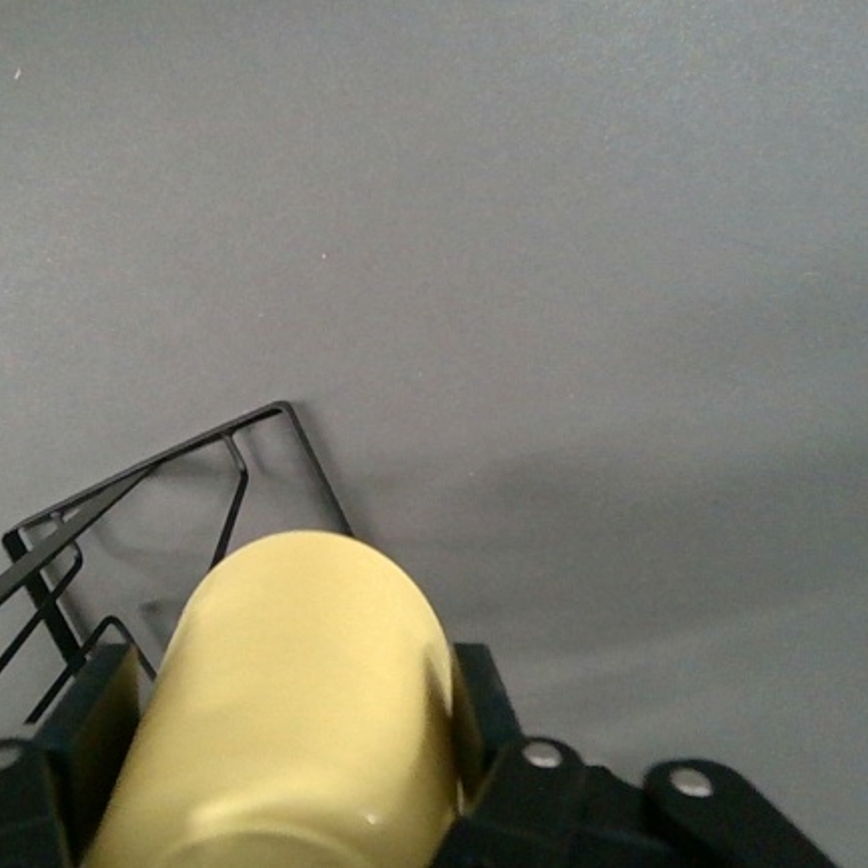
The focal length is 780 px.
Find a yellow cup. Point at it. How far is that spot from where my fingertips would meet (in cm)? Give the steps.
Where the fingertips would meet: pixel (277, 698), depth ≈ 16.4 cm
Yellow cup: pixel (289, 768), depth ≈ 11.2 cm
Forward = object depth - fingertip depth = 11.2 - 16.4 = -5.2 cm
Right of the fingertips ≈ 0.5 cm
Down from the fingertips ≈ -0.9 cm
Total distance = √(forward² + right² + down²) = √((-5.2)² + 0.5² + (-0.9)²) = 5.3 cm
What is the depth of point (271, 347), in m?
0.306
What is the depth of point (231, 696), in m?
0.127
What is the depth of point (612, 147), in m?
0.284
